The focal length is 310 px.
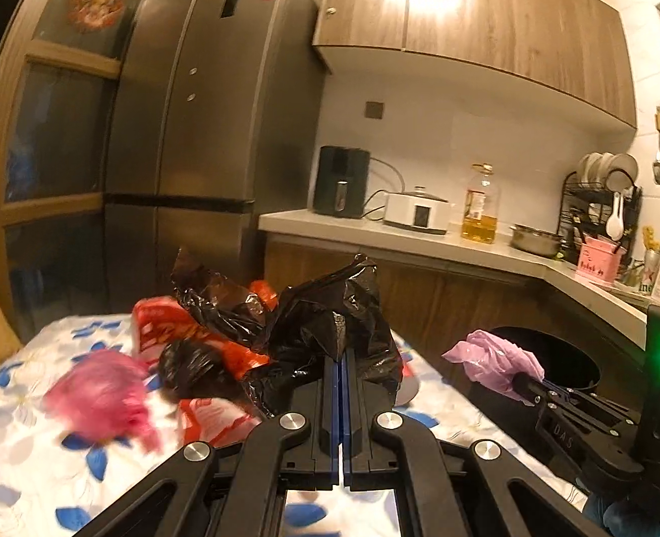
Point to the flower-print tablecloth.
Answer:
(4, 464)

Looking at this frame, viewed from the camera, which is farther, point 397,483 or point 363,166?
point 363,166

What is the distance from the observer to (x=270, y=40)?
2.567ft

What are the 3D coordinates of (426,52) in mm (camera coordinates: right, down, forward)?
(369, -862, 977)

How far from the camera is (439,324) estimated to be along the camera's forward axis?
0.999 meters

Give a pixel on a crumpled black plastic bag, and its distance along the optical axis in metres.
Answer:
(336, 322), 0.121 metres

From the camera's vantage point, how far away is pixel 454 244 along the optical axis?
944 millimetres

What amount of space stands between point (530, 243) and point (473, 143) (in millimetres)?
561

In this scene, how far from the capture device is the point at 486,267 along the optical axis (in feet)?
3.051

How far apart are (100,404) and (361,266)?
0.893 ft

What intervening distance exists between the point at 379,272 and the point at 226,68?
0.848m

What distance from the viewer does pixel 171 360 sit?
316mm

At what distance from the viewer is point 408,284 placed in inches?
39.09

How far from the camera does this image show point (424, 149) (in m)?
1.397

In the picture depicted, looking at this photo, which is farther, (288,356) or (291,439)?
(288,356)

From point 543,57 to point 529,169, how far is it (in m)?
0.604

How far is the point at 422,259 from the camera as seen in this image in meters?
0.969

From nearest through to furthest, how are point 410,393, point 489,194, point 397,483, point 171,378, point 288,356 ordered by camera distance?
point 397,483 → point 288,356 → point 171,378 → point 410,393 → point 489,194

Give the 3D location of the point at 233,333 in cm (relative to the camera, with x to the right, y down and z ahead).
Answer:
(-5.1, 3.4, 15.6)
